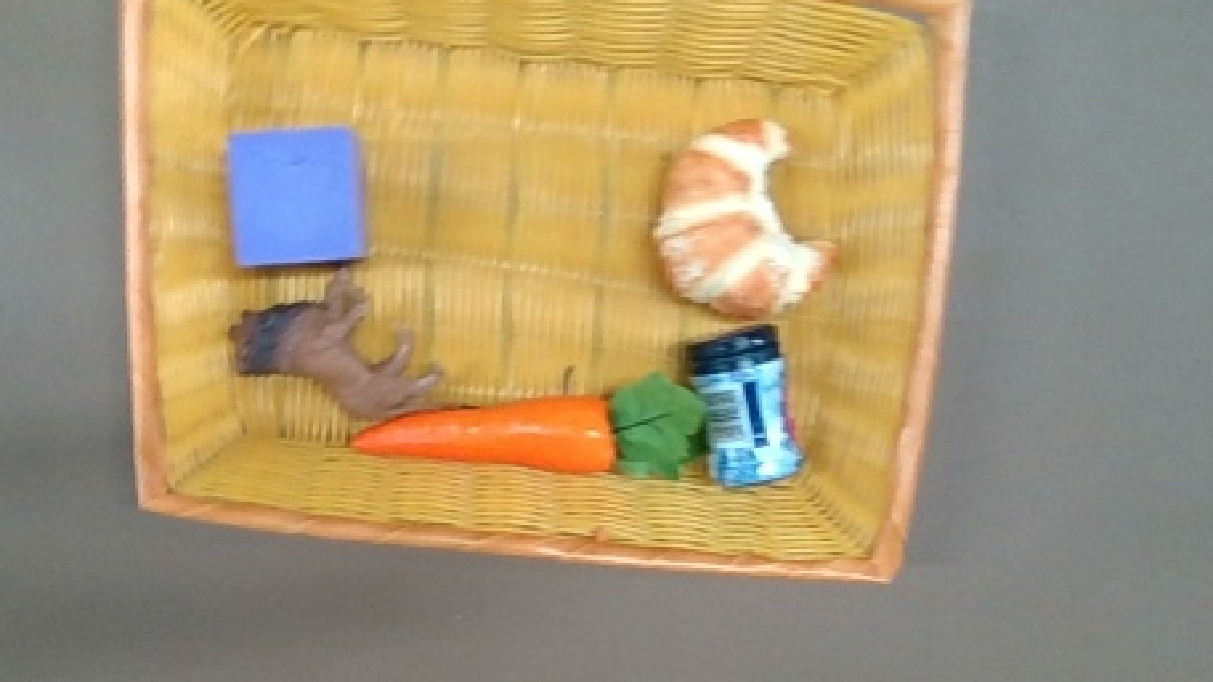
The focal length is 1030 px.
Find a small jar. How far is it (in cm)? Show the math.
Position in the image: (744, 407)
Opposite edges: (730, 332), (760, 483)
Size in pixels = √((760 − 730)² + (483 − 332)²) = 154 px
Real size ≈ 7.9 cm
Depth = focal length × real size ÷ size in pixels = 1030 × 7.9 ÷ 154 = 52.8 cm
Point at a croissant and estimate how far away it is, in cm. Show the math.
Position in the image: (739, 224)
Opposite edges: (698, 135), (768, 316)
Size in pixels = √((768 − 698)² + (316 − 135)²) = 194 px
Real size ≈ 9.6 cm
Depth = focal length × real size ÷ size in pixels = 1030 × 9.6 ÷ 194 = 51.0 cm
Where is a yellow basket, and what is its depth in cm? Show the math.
Position in the image: (157, 216)
Opposite edges: (129, 216), (946, 287)
Size in pixels = √((946 − 129)² + (287 − 216)²) = 820 px
Real size ≈ 39.2 cm
Depth = focal length × real size ÷ size in pixels = 1030 × 39.2 ÷ 820 = 49.2 cm
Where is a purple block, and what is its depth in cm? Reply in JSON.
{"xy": [301, 197], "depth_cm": 48.9}
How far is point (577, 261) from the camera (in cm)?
55.2
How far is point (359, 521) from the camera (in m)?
0.523
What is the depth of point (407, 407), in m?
0.553
